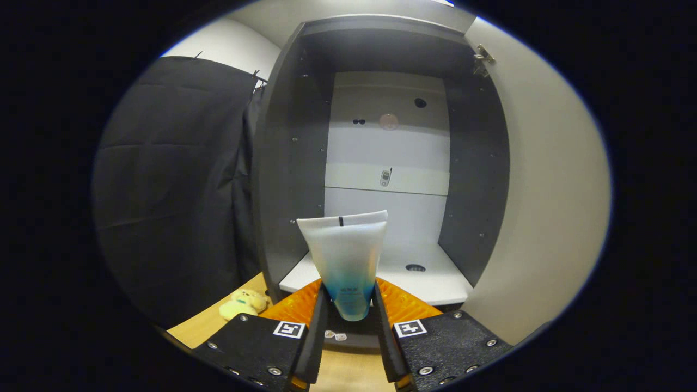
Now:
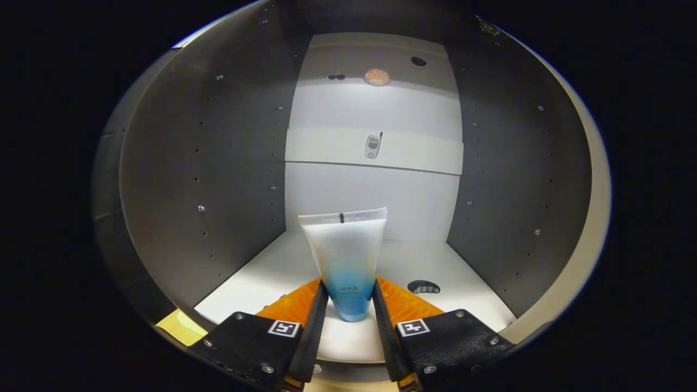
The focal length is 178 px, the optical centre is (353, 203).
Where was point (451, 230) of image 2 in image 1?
[440, 234]
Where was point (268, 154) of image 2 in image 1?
[316, 184]
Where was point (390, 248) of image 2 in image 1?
[396, 246]
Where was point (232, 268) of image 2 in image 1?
[296, 258]
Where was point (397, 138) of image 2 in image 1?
[402, 171]
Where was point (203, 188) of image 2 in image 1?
[289, 209]
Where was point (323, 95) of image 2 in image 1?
[349, 137]
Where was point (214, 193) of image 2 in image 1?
[293, 212]
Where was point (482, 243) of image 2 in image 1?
[457, 243]
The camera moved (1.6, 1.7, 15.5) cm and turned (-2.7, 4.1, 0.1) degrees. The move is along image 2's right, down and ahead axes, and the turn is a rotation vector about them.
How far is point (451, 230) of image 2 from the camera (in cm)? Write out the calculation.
In image 1: (440, 234)
Lens distortion: too large to triangulate
Estimated depth ≈ 31.6 cm
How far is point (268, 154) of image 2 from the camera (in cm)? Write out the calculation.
In image 1: (316, 184)
Lens distortion: too large to triangulate
Estimated depth ≈ 24.9 cm
